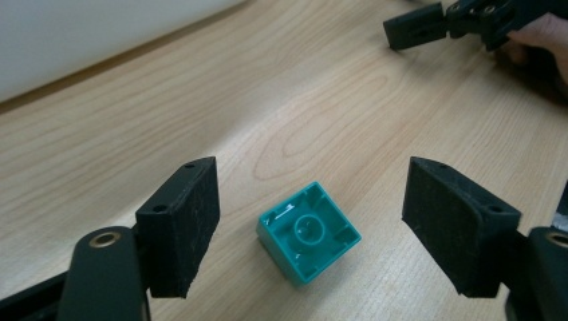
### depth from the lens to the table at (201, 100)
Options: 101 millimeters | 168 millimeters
168 millimeters

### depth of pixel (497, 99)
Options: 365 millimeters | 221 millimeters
221 millimeters

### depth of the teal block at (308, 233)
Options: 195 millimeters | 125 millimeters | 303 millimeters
125 millimeters

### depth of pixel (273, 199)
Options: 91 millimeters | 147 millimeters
147 millimeters

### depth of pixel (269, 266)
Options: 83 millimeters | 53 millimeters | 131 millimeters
131 millimeters

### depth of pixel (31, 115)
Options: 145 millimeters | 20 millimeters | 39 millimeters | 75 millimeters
145 millimeters

